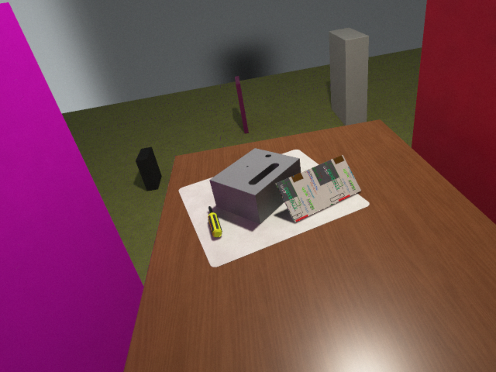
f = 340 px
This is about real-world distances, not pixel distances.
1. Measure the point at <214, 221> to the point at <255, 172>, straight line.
137 mm
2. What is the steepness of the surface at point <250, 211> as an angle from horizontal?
90 deg
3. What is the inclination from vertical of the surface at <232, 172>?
90 deg
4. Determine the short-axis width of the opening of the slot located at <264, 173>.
20 mm
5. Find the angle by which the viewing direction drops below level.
32 deg
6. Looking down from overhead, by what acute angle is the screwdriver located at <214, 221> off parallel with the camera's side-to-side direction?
75 deg
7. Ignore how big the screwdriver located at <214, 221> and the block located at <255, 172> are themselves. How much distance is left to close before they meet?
15 mm
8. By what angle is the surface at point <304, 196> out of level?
48 deg
